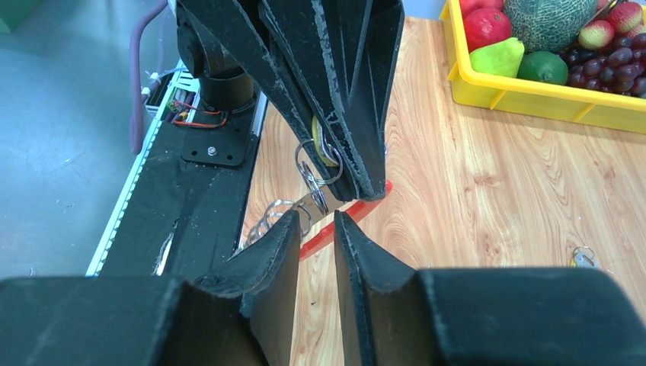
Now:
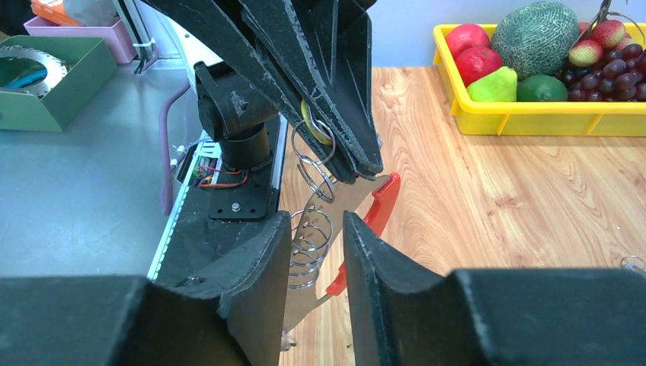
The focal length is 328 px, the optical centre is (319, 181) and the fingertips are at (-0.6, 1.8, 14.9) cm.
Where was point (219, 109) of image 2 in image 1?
[202, 43]
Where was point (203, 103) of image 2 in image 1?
[184, 32]
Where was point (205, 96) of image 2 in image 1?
[186, 24]
